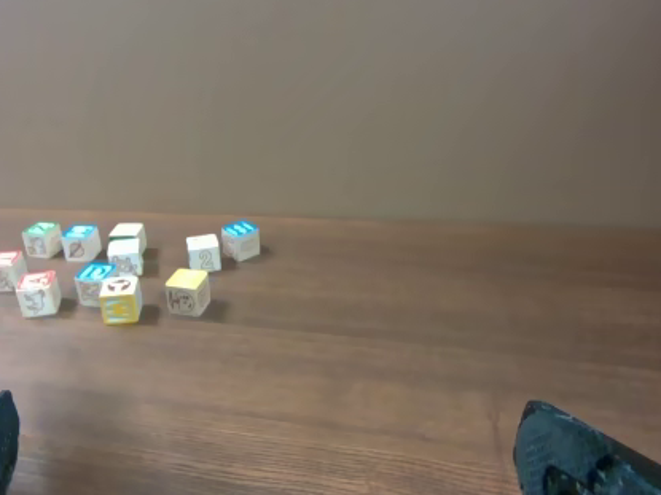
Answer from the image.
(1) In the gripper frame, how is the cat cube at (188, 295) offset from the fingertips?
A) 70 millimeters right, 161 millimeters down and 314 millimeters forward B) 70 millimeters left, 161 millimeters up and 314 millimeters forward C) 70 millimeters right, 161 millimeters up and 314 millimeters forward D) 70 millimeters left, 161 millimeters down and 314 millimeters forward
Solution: D) 70 millimeters left, 161 millimeters down and 314 millimeters forward
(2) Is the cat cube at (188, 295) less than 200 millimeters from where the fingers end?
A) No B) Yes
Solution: A) No
